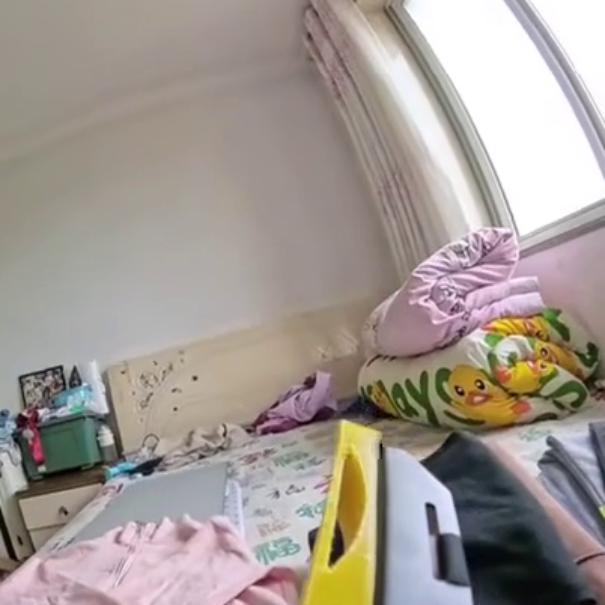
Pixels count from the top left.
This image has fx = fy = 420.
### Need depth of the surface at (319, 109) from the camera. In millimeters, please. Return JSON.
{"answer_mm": 3108}

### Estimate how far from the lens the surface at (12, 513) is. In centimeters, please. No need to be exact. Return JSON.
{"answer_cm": 178}

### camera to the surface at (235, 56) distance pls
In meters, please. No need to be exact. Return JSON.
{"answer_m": 2.92}

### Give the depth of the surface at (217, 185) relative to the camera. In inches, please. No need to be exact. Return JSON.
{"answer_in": 113}

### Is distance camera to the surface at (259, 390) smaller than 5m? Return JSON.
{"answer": true}

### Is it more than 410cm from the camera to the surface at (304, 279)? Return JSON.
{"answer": false}

